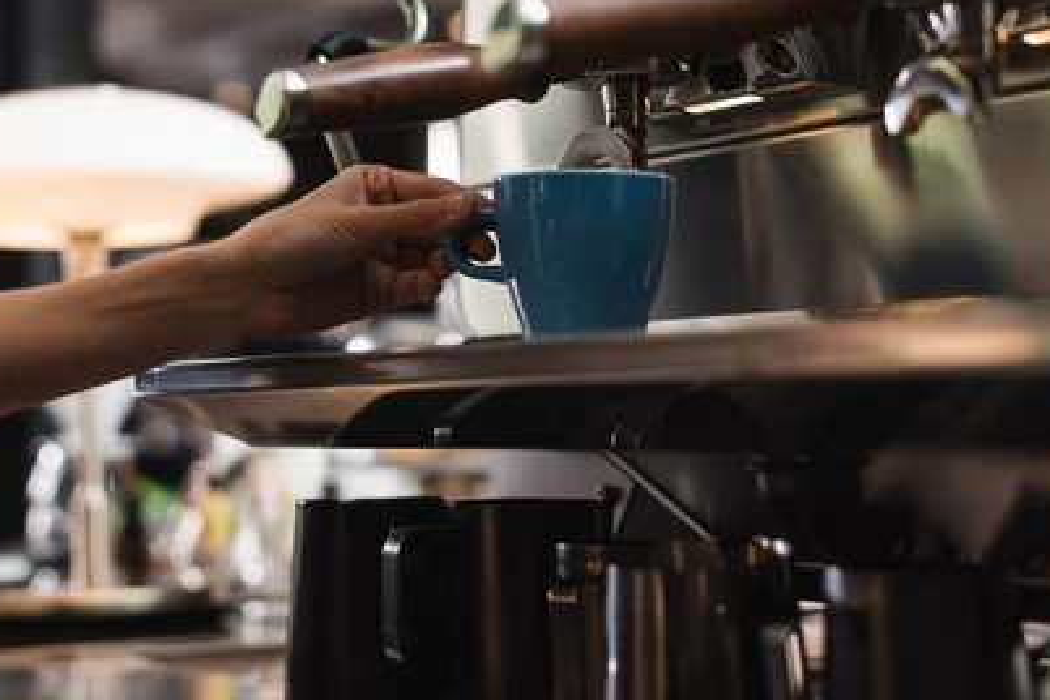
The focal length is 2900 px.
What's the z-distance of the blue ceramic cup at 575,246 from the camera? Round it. 1.4 metres
